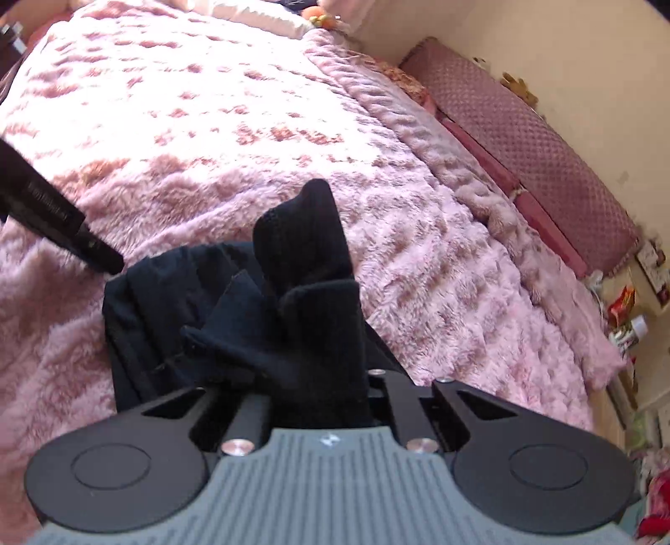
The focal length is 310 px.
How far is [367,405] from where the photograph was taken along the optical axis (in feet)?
0.29

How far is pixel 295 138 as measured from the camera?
509 mm

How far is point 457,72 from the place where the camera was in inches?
67.31

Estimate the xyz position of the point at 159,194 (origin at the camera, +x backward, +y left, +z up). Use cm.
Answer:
(-28.3, 18.0, 8.9)

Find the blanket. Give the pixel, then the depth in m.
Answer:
[210, 105], 0.437 m

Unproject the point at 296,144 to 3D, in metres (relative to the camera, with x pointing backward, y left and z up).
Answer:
(-0.503, 0.061, 0.236)

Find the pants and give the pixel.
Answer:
[310,294]

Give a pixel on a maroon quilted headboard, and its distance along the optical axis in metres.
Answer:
(535, 138), 1.496 metres

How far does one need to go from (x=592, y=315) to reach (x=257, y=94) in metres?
1.15

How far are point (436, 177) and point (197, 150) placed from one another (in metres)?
0.65

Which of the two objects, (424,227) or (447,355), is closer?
(447,355)

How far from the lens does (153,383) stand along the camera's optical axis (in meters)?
0.17

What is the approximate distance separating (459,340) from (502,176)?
4.377 ft

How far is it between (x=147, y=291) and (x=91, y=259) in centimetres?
5.0

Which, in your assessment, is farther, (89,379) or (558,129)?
(558,129)

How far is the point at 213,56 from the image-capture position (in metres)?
0.59

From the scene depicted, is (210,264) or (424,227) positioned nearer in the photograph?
(210,264)

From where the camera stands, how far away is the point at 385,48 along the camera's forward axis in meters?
1.69

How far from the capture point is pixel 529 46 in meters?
1.43

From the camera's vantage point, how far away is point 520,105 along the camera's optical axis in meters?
1.51
